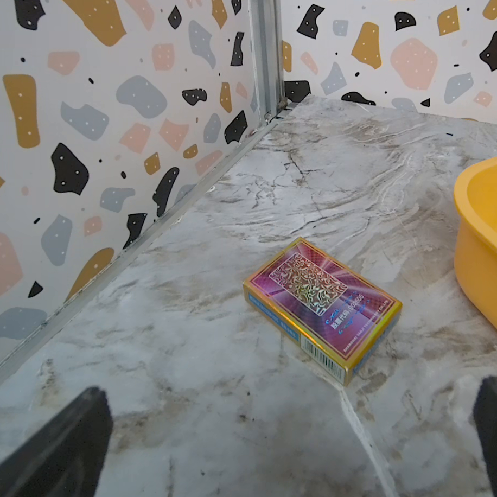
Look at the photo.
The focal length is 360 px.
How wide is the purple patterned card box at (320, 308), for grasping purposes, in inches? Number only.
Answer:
2.3
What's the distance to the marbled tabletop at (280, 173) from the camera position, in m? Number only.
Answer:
0.392
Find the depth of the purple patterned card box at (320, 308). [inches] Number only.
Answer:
9.1
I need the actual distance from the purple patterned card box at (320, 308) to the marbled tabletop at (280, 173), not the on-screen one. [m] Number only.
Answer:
0.186
